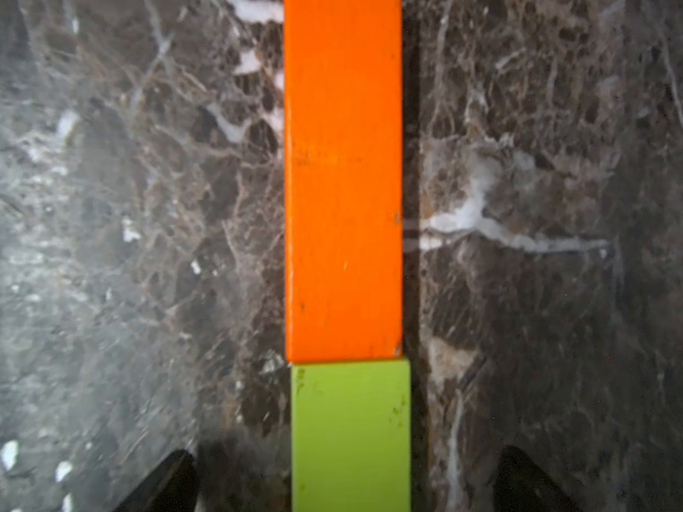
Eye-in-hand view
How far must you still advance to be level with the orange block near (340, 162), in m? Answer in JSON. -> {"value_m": 0.027}
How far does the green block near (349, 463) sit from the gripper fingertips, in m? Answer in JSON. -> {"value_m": 0.005}
